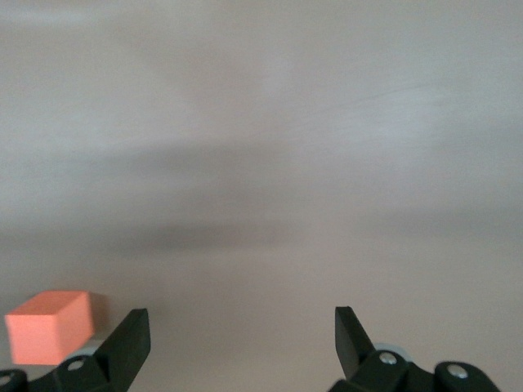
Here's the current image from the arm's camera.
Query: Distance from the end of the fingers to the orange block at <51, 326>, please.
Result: 280 mm
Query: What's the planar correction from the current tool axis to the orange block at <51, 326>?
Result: left by 211 mm / down by 95 mm
